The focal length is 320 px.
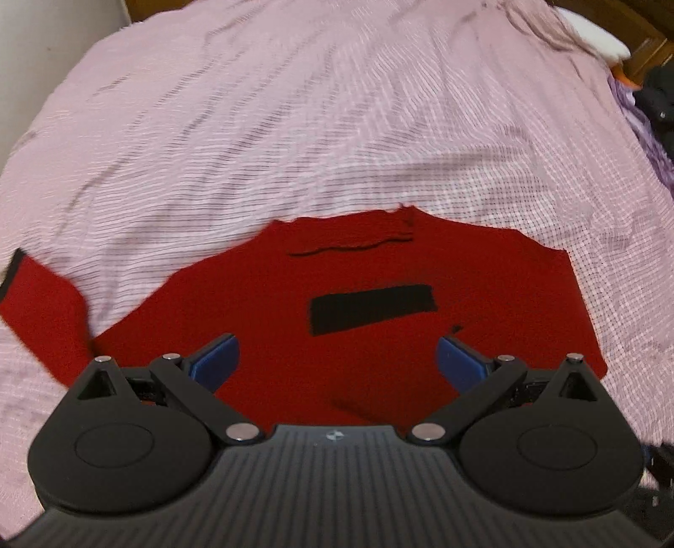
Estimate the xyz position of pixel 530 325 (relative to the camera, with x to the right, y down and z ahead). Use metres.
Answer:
(0.200, 0.055, 0.283)

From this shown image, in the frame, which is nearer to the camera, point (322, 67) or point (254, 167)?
point (254, 167)

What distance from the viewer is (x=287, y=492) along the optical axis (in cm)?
4.6

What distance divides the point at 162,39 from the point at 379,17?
0.621 m

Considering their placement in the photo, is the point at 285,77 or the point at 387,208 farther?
the point at 285,77

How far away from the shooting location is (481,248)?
324mm

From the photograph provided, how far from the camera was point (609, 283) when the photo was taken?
289mm

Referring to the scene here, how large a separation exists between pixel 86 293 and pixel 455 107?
1.911 ft

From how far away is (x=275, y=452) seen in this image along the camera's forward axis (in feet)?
0.183

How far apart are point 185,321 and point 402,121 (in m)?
0.375

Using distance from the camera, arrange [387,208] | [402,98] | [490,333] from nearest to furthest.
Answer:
[490,333] → [387,208] → [402,98]

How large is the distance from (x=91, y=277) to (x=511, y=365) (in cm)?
42.6

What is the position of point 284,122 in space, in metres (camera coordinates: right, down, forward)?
(-0.071, -0.211, 0.418)

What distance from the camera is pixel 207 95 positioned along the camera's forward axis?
0.470 m

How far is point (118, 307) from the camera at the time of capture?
0.304 metres

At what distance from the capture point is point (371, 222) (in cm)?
33.7

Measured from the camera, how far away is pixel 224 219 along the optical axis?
0.347 meters

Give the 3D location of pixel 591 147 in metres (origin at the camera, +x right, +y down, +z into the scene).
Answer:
(0.456, -0.220, 0.400)

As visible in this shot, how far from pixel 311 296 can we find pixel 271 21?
0.764m

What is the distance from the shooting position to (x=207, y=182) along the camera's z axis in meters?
0.372

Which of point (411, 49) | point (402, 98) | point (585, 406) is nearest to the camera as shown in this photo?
point (585, 406)

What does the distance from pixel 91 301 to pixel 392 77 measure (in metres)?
0.560

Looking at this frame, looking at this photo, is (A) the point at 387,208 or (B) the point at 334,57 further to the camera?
(B) the point at 334,57
